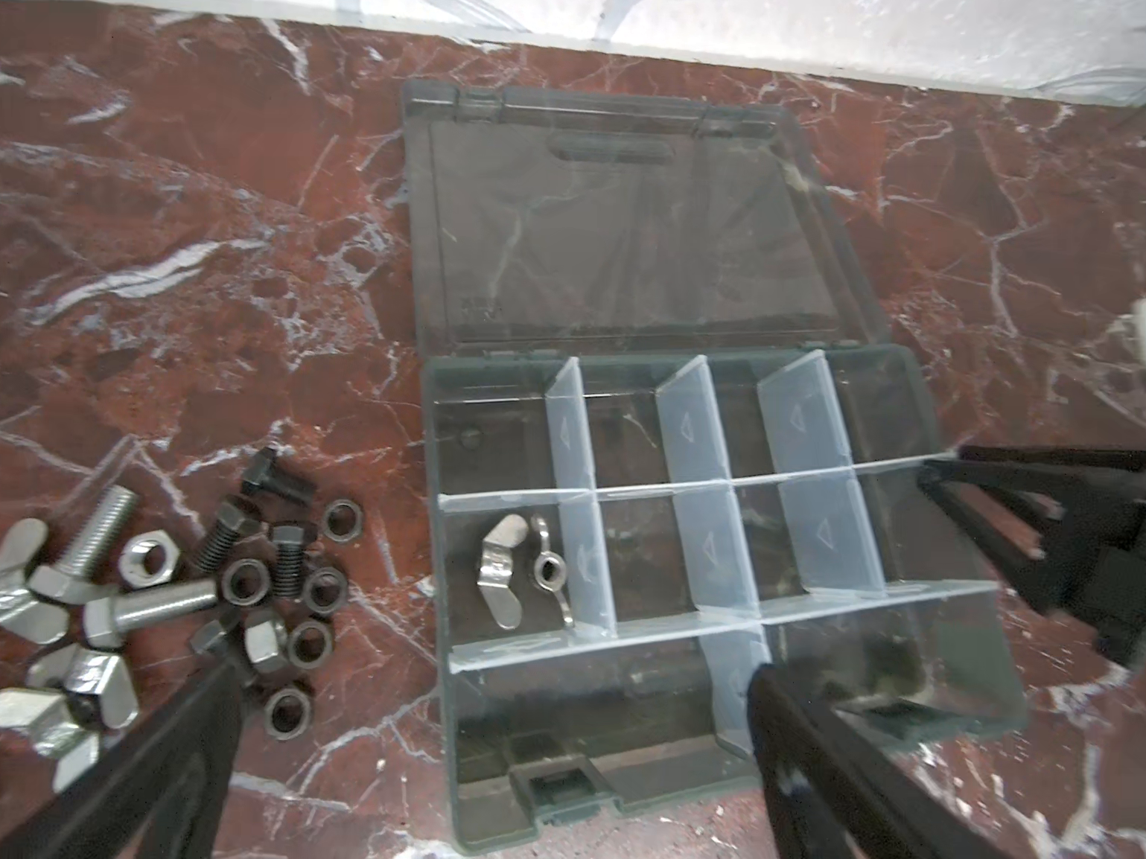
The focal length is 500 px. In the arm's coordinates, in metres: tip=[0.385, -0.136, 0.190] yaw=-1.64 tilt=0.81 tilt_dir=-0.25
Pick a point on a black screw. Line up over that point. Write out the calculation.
Black screw: pixel (295, 534)
Going straight down, the gripper lands at: (438, 639)
Offset right in the image: about -0.068 m
Offset up in the image: about 0.042 m
Image right, in the arm's axes = (cos(yaw), sin(yaw)) = (cos(-1.64), sin(-1.64)) = (-0.069, -0.998)
Image up, in the arm's axes = (-sin(yaw), cos(yaw)) = (0.998, -0.069)
Move = offset right * image right + offset up * image up = -0.068 * (-0.069, -0.998) + 0.042 * (0.998, -0.069) = (0.047, 0.065) m
Target = tip + move = (0.385, -0.136) + (0.047, 0.065) = (0.432, -0.071) m
Length of the move = sqrt(0.047^2 + 0.065^2) = 0.080 m
Lined up before the move (within 0.02 m)? 0.080 >= 0.02, so no
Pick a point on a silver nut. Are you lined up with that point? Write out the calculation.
Silver nut: pixel (137, 575)
Going straight down, the gripper lands at: (438, 639)
Offset right in the image: about -0.139 m
Offset up in the image: about 0.025 m
Image right, in the arm's axes = (cos(yaw), sin(yaw)) = (cos(-1.64), sin(-1.64)) = (-0.069, -0.998)
Image up, in the arm's axes = (-sin(yaw), cos(yaw)) = (0.998, -0.069)
Move = offset right * image right + offset up * image up = -0.139 * (-0.069, -0.998) + 0.025 * (0.998, -0.069) = (0.035, 0.137) m
Target = tip + move = (0.385, -0.136) + (0.035, 0.137) = (0.420, 0.001) m
Length of the move = sqrt(0.035^2 + 0.137^2) = 0.141 m
Lined up (within 0.02 m)? 0.141 >= 0.02, so no
